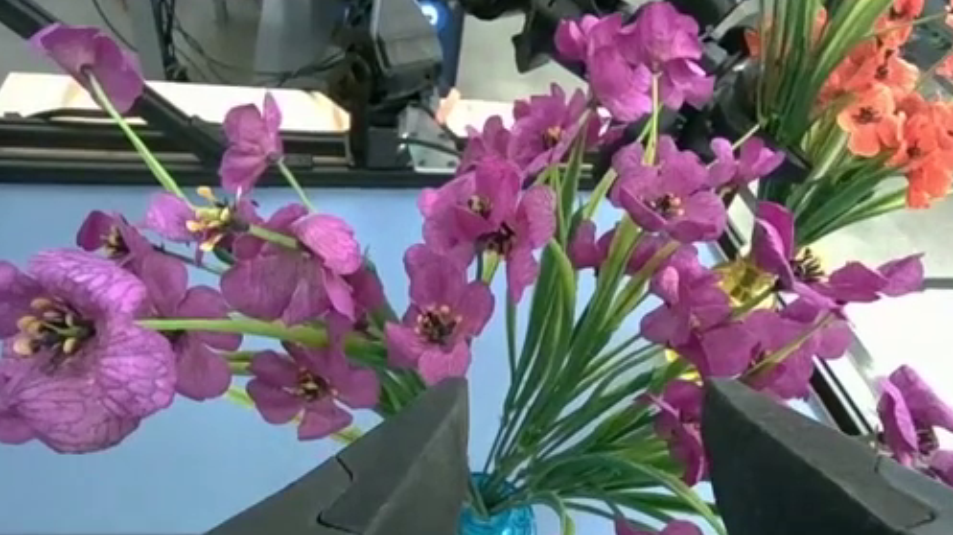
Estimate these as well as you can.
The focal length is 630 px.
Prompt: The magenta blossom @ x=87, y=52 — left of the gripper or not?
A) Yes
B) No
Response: A)

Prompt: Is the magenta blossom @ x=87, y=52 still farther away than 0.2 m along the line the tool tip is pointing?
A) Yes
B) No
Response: B)

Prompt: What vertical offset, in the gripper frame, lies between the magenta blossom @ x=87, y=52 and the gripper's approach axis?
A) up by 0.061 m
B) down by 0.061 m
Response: A)

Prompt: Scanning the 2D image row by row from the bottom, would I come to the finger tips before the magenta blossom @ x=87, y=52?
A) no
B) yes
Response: B)

